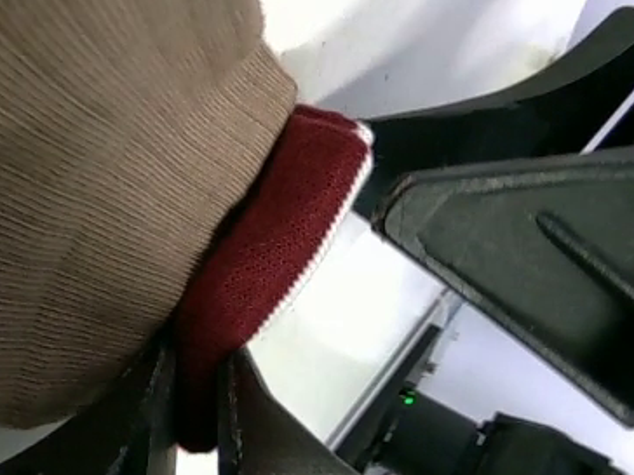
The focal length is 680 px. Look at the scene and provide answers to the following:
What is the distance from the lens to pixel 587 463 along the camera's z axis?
1.483 ft

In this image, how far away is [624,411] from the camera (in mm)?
162

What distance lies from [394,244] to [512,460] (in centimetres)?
36.2

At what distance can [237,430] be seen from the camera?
89 mm

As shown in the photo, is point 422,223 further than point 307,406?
No

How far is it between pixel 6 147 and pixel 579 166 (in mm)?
117

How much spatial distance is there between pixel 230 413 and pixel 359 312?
0.768 ft

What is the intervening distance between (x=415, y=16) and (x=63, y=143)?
15.6cm

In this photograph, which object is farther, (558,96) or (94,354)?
(558,96)

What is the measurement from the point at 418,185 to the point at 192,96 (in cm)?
5.2

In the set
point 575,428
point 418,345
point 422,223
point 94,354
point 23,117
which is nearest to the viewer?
point 23,117

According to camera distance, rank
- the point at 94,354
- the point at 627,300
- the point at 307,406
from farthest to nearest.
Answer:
the point at 307,406, the point at 627,300, the point at 94,354

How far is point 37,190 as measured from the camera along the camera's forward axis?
8.5 cm

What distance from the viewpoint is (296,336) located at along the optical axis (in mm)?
252

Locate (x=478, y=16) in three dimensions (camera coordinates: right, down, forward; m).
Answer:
(0.064, -0.089, 0.288)

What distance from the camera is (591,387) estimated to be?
0.529ft

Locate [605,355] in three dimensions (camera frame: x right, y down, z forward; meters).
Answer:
(0.068, 0.029, 0.172)

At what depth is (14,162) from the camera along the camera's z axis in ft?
0.26

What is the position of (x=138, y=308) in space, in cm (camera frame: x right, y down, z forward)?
(-3.2, 1.3, 12.0)

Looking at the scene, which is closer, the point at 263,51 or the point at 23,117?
the point at 23,117

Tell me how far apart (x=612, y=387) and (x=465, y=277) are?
0.05 meters

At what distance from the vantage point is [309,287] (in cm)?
24.1

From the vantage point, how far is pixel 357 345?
357 mm
